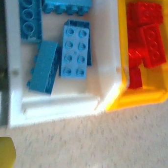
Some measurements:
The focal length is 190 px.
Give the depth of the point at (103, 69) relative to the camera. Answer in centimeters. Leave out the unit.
24.3
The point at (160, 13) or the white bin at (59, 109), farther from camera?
point at (160, 13)
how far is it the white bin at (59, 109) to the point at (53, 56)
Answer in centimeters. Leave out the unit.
6.4
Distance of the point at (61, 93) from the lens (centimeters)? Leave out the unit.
27.1
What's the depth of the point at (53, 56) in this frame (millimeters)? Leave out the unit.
233
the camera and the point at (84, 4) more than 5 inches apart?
Yes.
